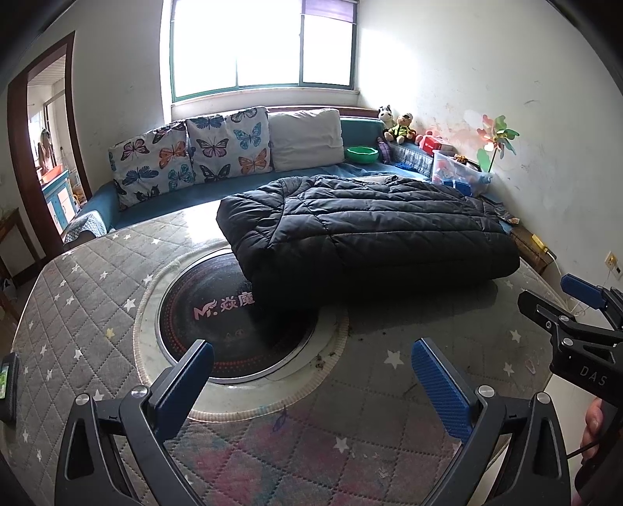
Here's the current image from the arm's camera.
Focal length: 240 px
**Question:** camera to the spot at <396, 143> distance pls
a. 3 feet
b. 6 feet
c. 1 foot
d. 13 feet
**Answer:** b

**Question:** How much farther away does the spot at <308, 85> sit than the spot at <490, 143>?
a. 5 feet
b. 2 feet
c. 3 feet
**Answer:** c

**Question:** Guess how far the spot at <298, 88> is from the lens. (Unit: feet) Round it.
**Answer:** 6 feet

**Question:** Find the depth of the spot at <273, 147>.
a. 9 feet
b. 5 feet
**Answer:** b

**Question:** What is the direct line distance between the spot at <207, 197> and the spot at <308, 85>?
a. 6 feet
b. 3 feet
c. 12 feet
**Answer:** a

